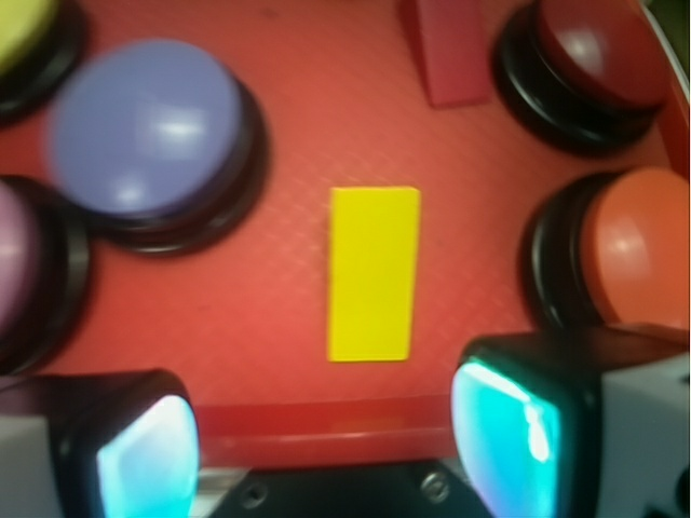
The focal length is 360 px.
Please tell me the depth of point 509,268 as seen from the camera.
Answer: 14.5 centimetres
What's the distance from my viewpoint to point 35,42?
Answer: 14.1 centimetres
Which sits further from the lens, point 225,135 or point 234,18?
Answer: point 234,18
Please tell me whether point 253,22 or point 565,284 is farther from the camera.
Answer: point 253,22
